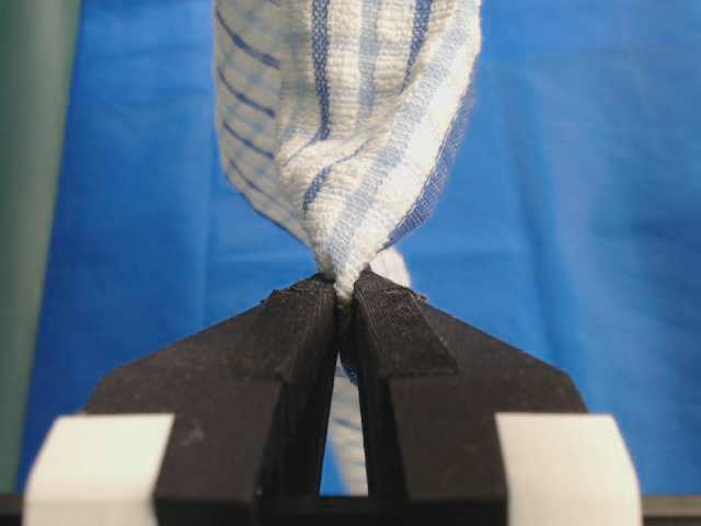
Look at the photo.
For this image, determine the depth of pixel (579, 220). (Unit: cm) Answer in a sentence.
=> From the lens, pixel (579, 220) is about 61.3 cm away.
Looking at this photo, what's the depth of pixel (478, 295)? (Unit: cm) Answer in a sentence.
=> Seen from the camera, pixel (478, 295) lies at a depth of 59.3 cm.
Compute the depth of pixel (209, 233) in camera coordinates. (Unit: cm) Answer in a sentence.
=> Seen from the camera, pixel (209, 233) lies at a depth of 64.2 cm.
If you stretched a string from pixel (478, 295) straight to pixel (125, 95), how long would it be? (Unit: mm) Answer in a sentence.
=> The estimated distance from pixel (125, 95) to pixel (478, 295) is 422 mm.
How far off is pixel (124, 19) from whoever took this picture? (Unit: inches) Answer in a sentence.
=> The z-distance from the camera to pixel (124, 19) is 31.1 in.
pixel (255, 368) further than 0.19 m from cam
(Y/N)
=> N.
